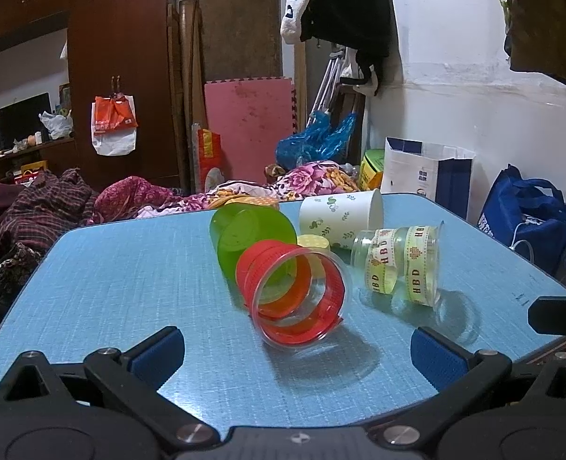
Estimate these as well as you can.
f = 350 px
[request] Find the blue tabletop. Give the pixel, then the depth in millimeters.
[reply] (119, 274), 343 mm
